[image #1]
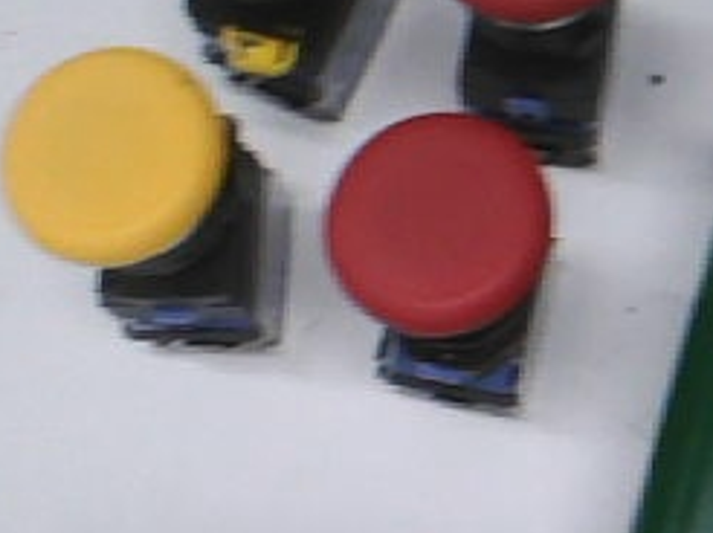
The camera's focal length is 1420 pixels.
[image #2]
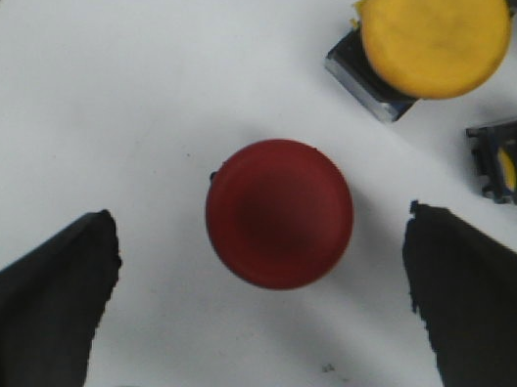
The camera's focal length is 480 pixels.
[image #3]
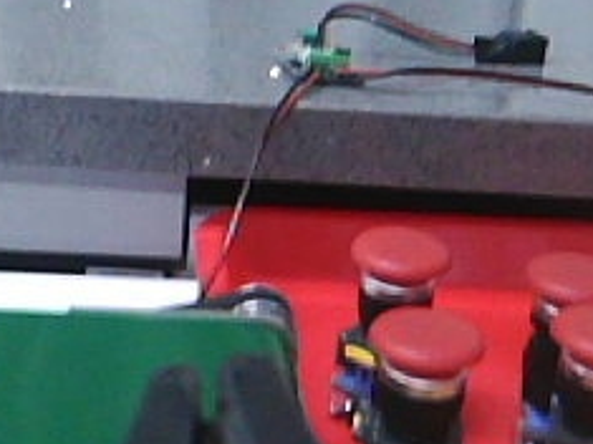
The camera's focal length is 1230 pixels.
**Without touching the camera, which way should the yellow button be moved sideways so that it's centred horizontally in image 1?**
Right.

